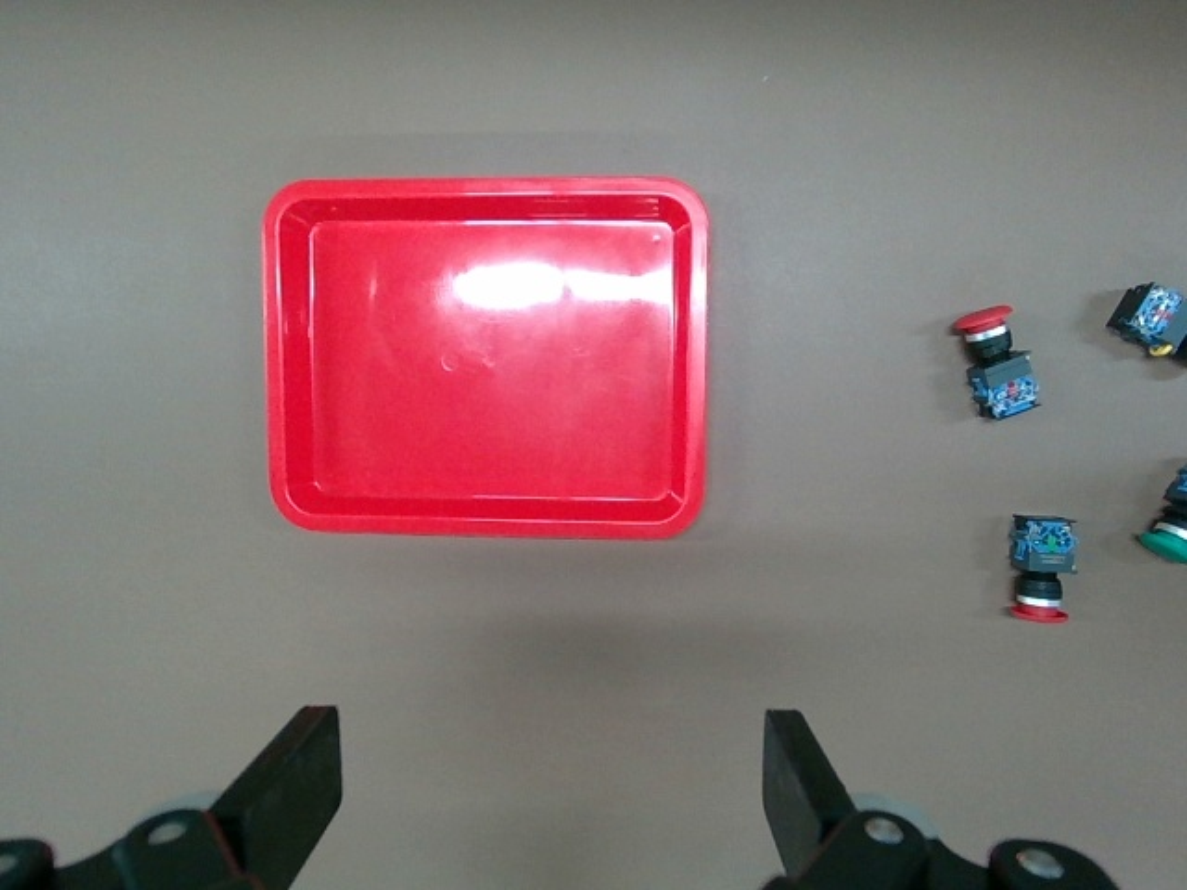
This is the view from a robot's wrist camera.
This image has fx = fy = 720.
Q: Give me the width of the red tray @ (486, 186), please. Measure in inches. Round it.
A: 13 inches
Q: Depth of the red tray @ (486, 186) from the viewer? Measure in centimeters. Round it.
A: 52 centimeters
